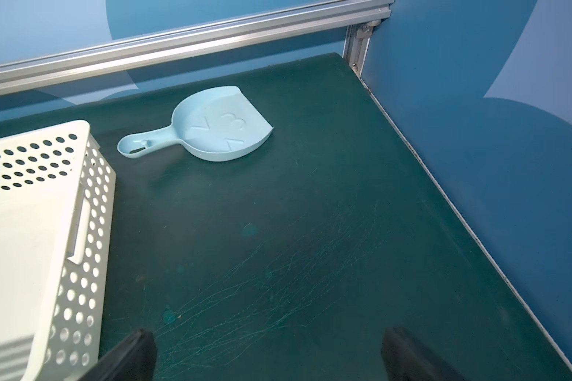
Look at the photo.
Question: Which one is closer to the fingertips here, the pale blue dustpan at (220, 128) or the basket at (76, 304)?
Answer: the basket

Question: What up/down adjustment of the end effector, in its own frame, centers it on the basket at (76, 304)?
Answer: down: 0.078 m

